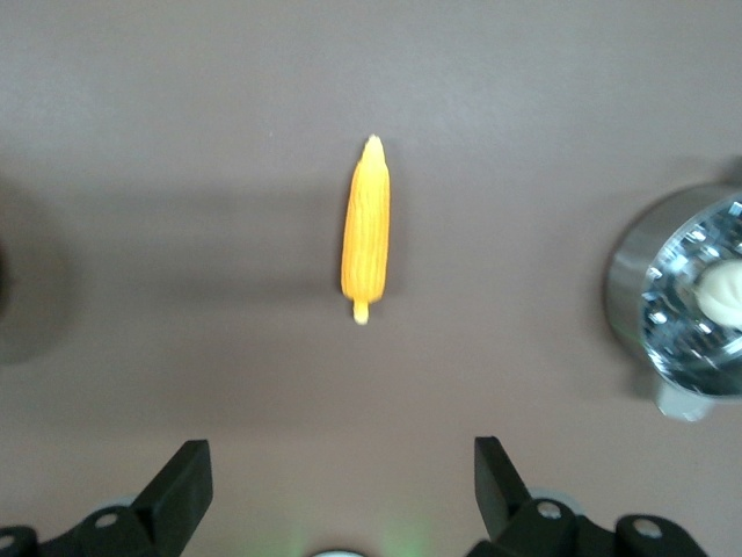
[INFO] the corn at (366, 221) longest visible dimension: 22 centimetres
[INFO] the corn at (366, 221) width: 5 centimetres
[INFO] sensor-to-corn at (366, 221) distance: 48 centimetres
